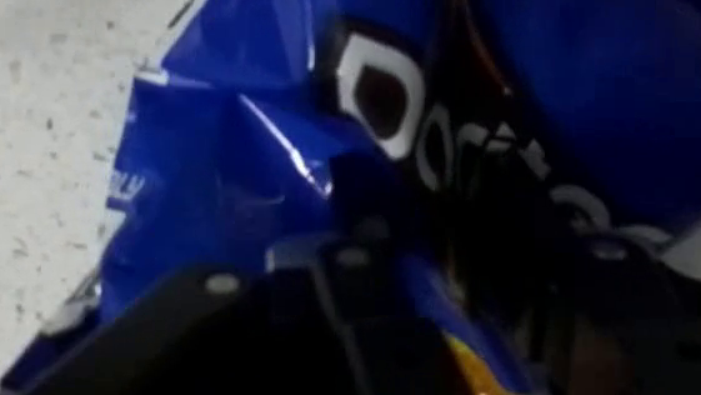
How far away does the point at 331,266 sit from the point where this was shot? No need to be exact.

13 centimetres

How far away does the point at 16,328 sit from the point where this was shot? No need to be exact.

23 centimetres

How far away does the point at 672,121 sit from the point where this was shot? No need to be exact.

16 centimetres

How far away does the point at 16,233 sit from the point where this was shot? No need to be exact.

22 centimetres

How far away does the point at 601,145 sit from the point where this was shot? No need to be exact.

15 centimetres

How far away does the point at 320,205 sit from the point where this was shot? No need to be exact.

15 centimetres

